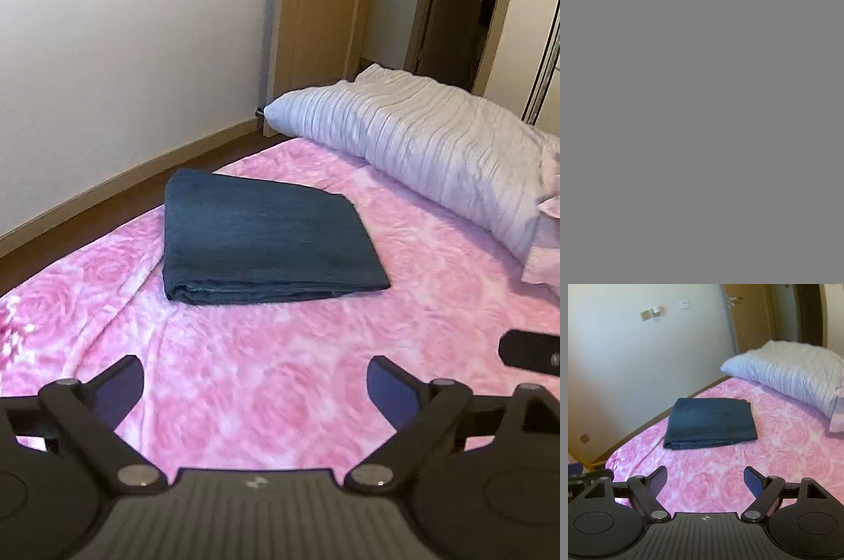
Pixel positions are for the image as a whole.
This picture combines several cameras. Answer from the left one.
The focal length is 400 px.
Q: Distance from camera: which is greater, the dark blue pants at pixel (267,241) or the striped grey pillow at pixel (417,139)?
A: the striped grey pillow
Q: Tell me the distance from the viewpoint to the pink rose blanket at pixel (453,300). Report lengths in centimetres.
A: approximately 60.7 centimeters
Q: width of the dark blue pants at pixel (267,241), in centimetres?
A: approximately 33.3 centimeters
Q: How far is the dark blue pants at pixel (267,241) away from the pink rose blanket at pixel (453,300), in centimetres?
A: approximately 32.5 centimeters
